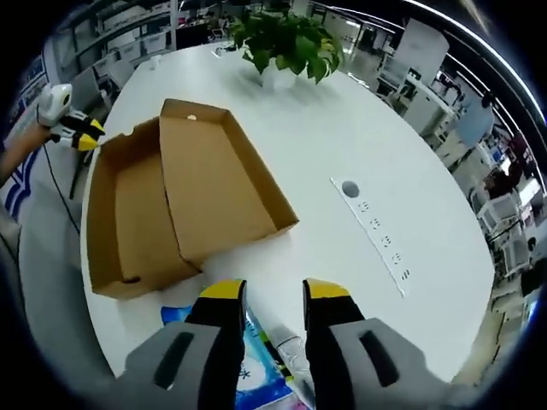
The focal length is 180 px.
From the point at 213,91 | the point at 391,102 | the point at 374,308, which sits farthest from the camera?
the point at 391,102

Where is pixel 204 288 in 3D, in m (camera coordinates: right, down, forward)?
(-0.102, 0.126, 0.228)

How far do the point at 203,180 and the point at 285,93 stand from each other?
45.8 centimetres

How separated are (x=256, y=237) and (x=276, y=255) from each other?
0.051 m

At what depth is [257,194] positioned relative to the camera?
30.0 centimetres

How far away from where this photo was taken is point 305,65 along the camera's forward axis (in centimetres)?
42.4

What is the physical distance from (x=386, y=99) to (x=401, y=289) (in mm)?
3393

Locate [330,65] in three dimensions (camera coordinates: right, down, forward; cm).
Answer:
(17.8, -43.5, 43.1)

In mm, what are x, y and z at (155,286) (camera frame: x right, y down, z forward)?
(-168, 119, 192)

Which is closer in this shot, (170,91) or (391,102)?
(170,91)

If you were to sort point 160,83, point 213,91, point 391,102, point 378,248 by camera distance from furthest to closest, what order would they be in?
point 391,102, point 160,83, point 213,91, point 378,248

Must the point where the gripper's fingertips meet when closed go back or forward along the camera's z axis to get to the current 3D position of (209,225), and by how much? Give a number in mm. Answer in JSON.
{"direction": "forward", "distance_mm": 81}

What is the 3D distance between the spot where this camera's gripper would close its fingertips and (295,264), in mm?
142

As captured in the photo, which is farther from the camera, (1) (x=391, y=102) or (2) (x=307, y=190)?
(1) (x=391, y=102)

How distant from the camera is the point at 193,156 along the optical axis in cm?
26.7

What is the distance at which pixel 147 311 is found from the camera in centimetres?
19.0

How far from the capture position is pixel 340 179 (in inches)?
14.05

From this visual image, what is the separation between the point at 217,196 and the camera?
0.807 feet

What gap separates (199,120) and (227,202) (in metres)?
0.222

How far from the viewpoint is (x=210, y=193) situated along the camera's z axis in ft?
0.793

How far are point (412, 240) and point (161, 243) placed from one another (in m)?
0.488

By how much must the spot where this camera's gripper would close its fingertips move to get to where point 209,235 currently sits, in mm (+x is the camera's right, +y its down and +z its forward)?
(-87, -16, 73)

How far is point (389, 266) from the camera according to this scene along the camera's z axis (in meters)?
0.270

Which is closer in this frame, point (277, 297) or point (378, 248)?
point (277, 297)

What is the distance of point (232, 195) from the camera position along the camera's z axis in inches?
10.49

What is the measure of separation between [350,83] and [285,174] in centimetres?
74.8

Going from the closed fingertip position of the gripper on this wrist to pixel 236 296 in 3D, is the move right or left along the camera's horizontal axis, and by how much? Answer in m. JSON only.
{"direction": "left", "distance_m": 0.031}
